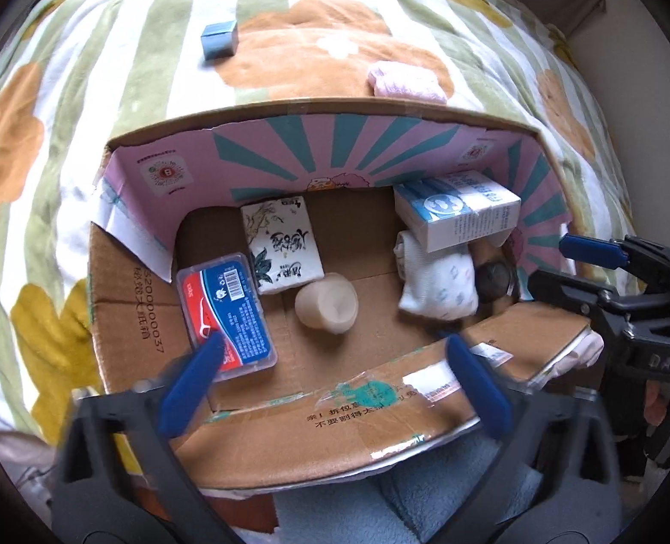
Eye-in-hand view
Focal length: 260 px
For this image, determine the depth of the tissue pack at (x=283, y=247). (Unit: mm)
186
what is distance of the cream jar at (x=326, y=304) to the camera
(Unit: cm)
17.9
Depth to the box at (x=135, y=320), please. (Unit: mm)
111
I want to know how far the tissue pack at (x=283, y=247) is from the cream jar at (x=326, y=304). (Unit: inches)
2.0
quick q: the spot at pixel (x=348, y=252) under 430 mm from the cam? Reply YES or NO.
YES
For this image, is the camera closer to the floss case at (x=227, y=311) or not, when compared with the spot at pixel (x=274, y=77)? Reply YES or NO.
YES
